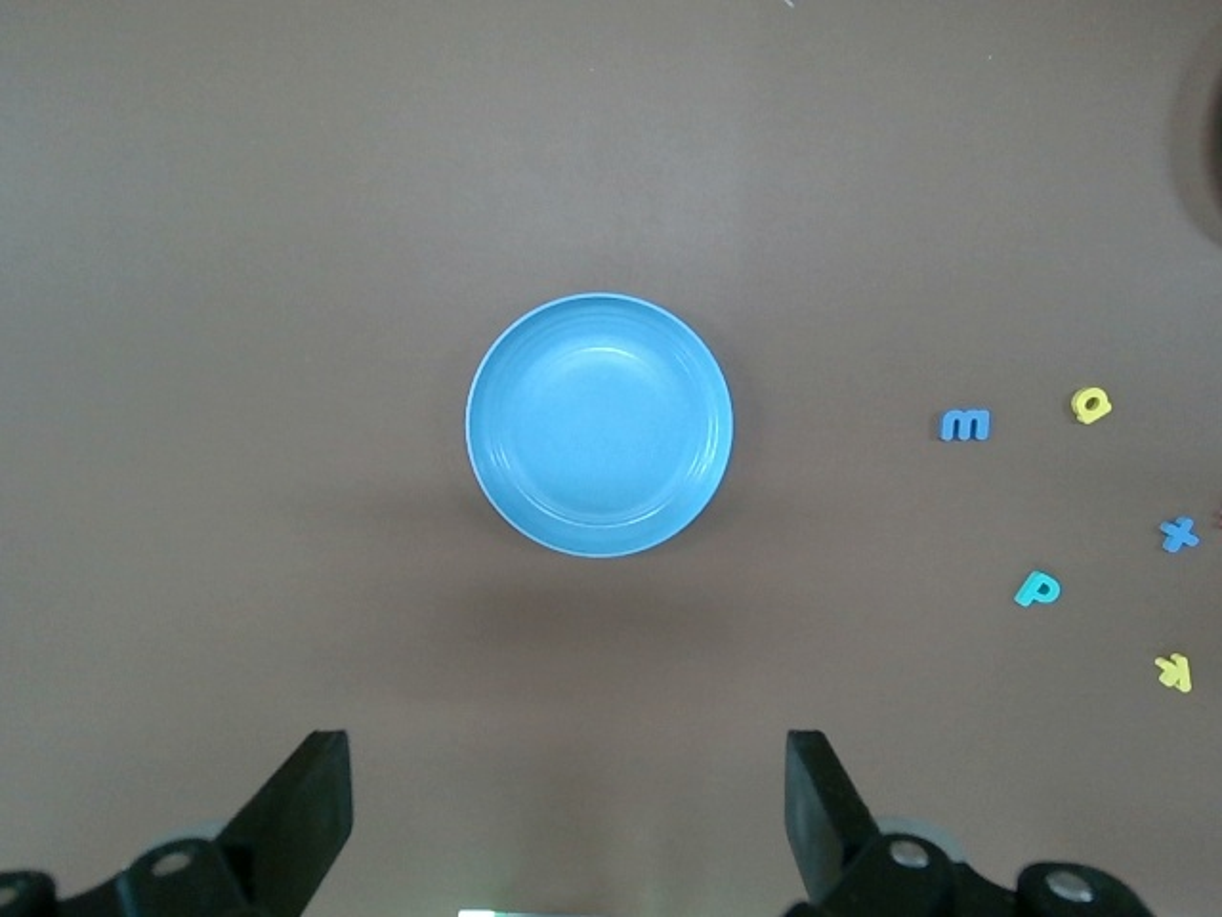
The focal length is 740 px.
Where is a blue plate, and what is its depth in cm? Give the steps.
Position in the image: (600, 419)
Edge pixels: (506, 331), (692, 518)
Span in the image = sqrt((692 - 506)^2 + (518 - 331)^2) = 264 px
Physical span ≈ 19.5 cm
Distance = focal length * physical span / span in the image = 740 * 19.5 / 264 = 54.7 cm
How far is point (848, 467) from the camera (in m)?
0.580
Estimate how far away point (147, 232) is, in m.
0.536
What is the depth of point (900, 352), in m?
0.565
